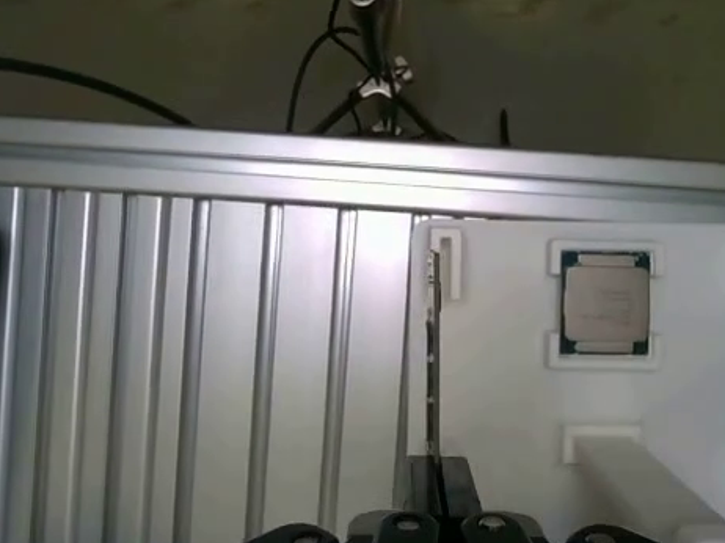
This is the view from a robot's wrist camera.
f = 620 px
To fit around the processor chip, the fingers should spread 4.3 cm.
